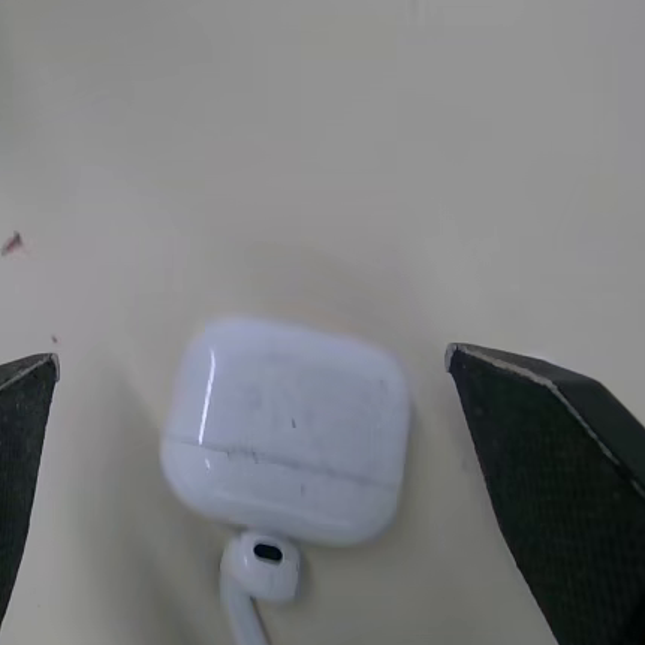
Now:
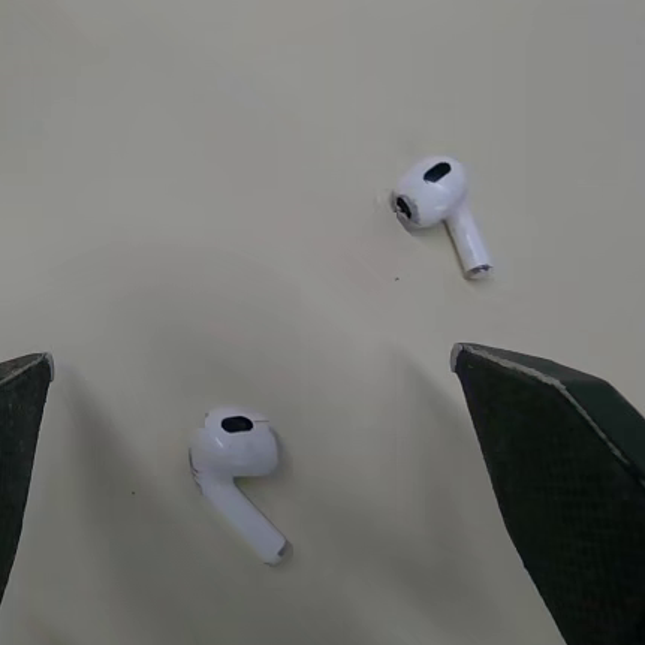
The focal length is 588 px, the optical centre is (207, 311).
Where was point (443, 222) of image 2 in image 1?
hidden
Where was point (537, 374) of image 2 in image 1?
on the gripper
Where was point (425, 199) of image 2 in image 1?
hidden
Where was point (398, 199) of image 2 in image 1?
hidden
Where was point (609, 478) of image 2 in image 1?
on the gripper
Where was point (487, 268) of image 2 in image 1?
hidden
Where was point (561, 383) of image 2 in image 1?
on the gripper
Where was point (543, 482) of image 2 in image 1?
on the gripper
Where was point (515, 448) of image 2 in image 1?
on the gripper
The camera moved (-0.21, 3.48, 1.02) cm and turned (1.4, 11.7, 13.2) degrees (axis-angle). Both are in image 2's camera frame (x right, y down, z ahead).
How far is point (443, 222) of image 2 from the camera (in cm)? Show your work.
Same point in image 1: hidden, so can't triangulate
Depth by eye ~ 14.3 cm
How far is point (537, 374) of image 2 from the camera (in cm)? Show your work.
Same point in image 1: it moves with the camera, so can't triangulate
Depth by eye ~ 7.8 cm
